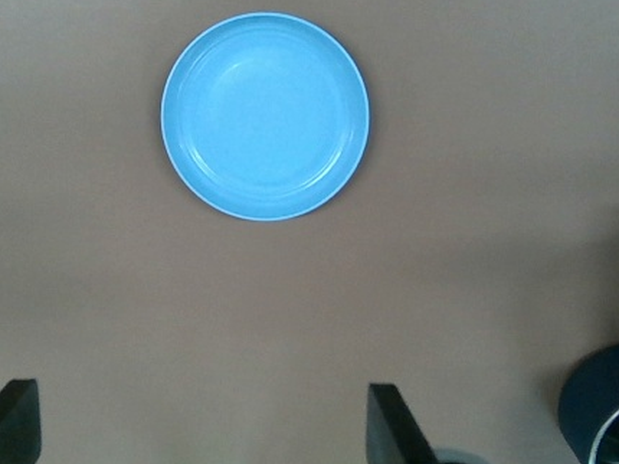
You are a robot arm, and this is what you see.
Would you need to slide right to line up with the blue plate at (265, 108)?
Answer:
Yes.
How far in front of the end effector tip, along its axis, is the blue plate at (265, 108)? A rough figure will do. Don't use digits.
Answer:
Forty centimetres.
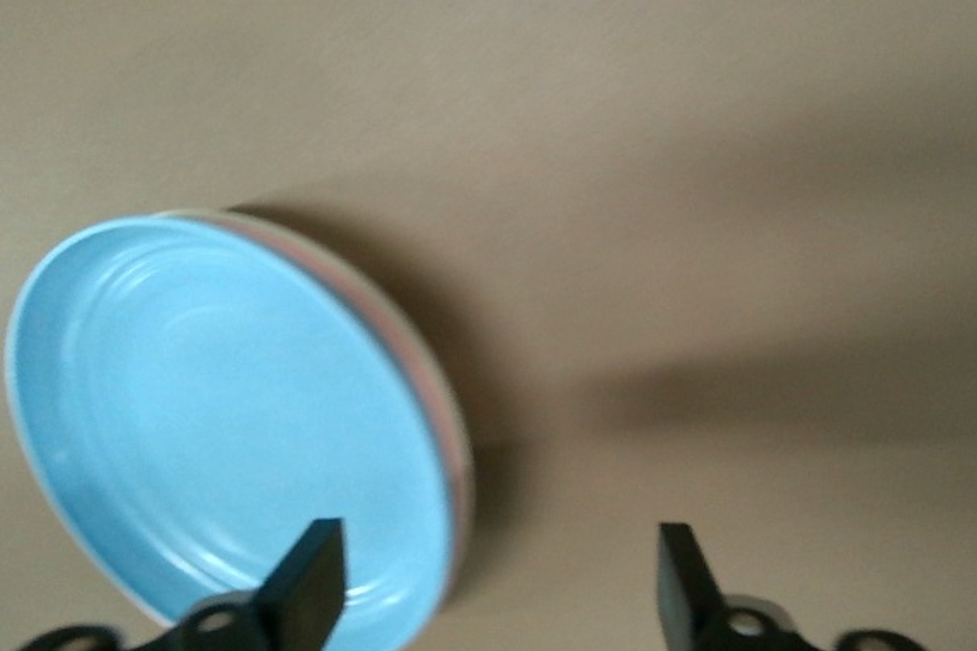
Would you need to slide right to line up with the light blue plate at (207, 404)?
Answer:
No.
How far in front of the end effector tip, along its axis, is the light blue plate at (207, 404)? A rough figure will do. Don't use digits.
Answer:
Eleven centimetres.
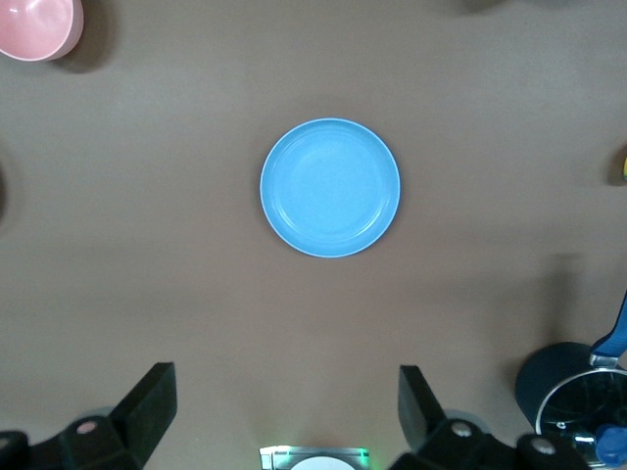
Would you need to slide right to line up with the blue plate at (329, 175)?
Answer:
Yes.
How far in front of the end effector tip, along its axis, is the blue plate at (329, 175)? A rough figure will do. Don't use digits.
Answer:
Forty centimetres.
